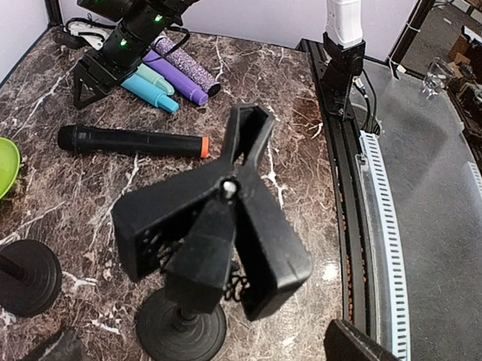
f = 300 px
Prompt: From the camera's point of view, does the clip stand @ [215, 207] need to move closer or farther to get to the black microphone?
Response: farther

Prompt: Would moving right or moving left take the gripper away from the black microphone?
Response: right

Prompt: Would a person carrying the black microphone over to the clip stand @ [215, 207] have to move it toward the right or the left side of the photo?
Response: right

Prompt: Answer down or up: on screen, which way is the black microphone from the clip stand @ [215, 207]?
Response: up

